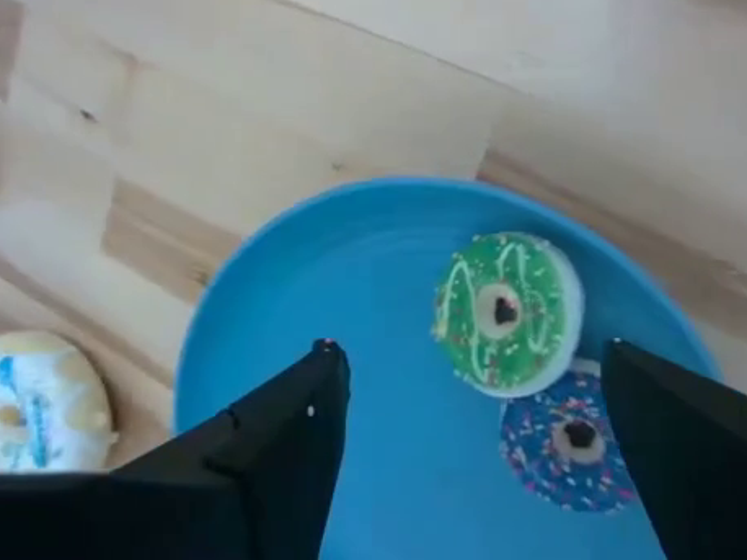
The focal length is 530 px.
the green-iced donut at x=506, y=312 left-right relation to gripper: right
the blue plate at x=310, y=314 L/R of the jaws: left
tool tip to the purple donut at x=571, y=438: 3.0 in
the green-iced donut at x=506, y=312 ahead of fingertips along the gripper's axis: 2.1 in
the blue plate at x=310, y=314 offset from the fingertips along pointing direction: 3.4 in
